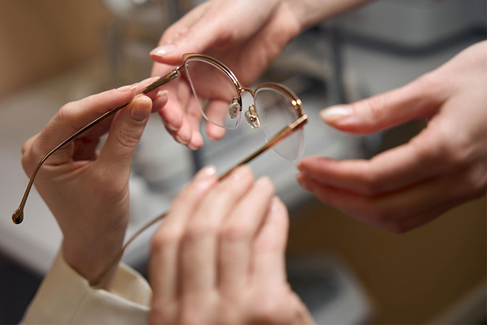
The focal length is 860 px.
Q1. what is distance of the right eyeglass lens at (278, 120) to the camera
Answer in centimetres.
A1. 43 cm

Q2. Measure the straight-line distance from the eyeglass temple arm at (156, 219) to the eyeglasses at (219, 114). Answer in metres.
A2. 0.06 m

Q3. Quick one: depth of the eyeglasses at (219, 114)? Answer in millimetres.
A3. 427 mm

